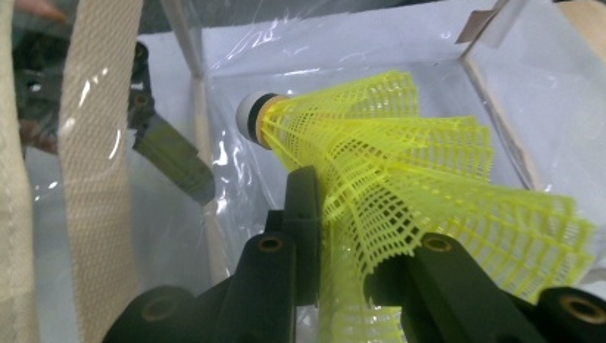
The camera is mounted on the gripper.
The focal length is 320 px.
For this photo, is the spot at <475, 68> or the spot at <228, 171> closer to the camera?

The spot at <228, 171>.

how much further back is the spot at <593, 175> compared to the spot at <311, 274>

About 177 millimeters.

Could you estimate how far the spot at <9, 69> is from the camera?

About 69 millimeters.

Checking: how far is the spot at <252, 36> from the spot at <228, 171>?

About 138 millimeters.

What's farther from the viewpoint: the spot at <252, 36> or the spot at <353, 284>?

The spot at <252, 36>.

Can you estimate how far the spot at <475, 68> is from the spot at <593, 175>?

About 129 millimeters.

